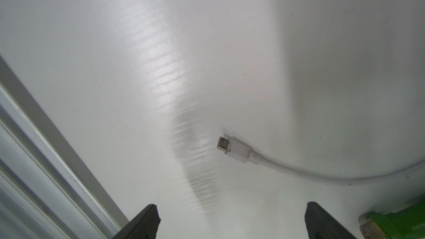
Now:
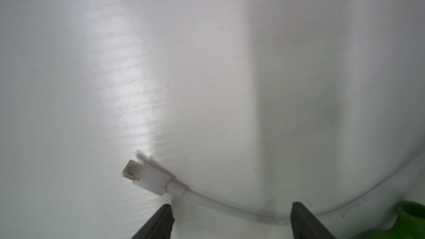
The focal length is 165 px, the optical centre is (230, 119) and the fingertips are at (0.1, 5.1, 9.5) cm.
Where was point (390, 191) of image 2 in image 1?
out of view
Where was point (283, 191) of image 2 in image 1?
[345, 158]
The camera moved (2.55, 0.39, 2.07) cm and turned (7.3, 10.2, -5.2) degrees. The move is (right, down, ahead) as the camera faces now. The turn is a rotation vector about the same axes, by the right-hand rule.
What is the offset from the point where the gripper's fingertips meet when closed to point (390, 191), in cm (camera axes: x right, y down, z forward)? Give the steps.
Match in image 1: out of view, so can't triangulate
Estimated depth: about 12.8 cm
Right of the camera: about 12.5 cm
Down from the camera: about 5.3 cm
Offset = (right, down, depth) - fingertips = (12.5, 5.3, 12.8) - (0.1, 5.1, 9.5) = (12.4, 0.2, 3.3) cm
Between the fingers? no
